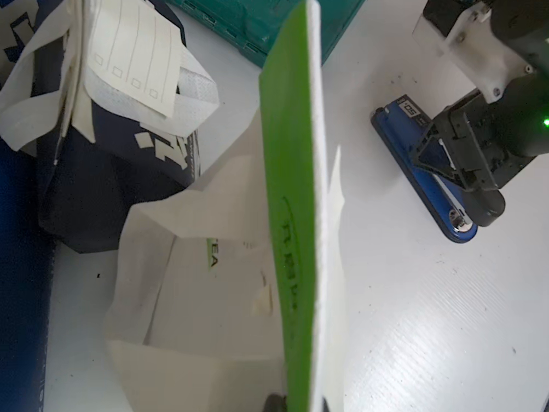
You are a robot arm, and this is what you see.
Q1. Which object lies further away from the lens, the spot at pixel (x=359, y=257) or the spot at pixel (x=94, y=320)? Reply in plain English.
A1. Given the spot at pixel (x=359, y=257) and the spot at pixel (x=94, y=320), the farther one from the lens is the spot at pixel (x=359, y=257).

Q2. Depth estimate for the spot at pixel (x=414, y=196), please. Reply in plain English.
A2. Along the camera's viewing axis, the spot at pixel (x=414, y=196) is 37.5 centimetres out.

Q3. From this vantage point, how far off is the spot at pixel (x=113, y=204)? Reply in plain English.
A3. The distance from the camera to the spot at pixel (x=113, y=204) is 23.2 centimetres.

Q4. Which is farther out, the spot at pixel (x=71, y=97) or the spot at pixel (x=409, y=241)? Reply in plain English.
A4. Of the spot at pixel (x=71, y=97) and the spot at pixel (x=409, y=241), the camera is farther from the spot at pixel (x=409, y=241).

